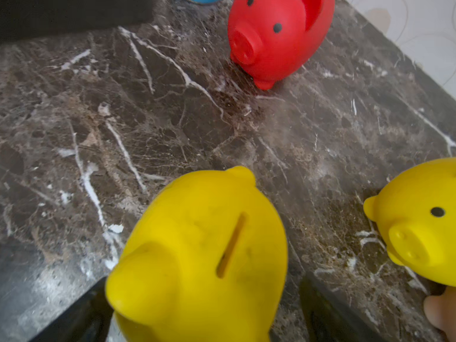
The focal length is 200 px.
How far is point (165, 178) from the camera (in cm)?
20.1
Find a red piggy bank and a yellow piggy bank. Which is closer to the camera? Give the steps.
Red piggy bank: pixel (277, 30), depth ≈ 18.6 cm
Yellow piggy bank: pixel (430, 209), depth ≈ 16.0 cm
Depths: 16.0 < 18.6
Answer: yellow piggy bank
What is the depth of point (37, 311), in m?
0.151
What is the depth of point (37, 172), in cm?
18.2
